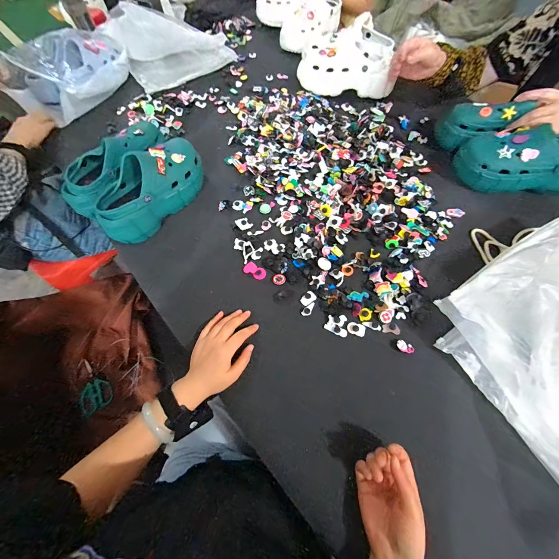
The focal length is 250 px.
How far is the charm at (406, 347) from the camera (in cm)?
43.2
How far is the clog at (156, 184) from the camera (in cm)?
53.1
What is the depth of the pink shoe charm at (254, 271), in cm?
50.4
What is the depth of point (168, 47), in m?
0.671
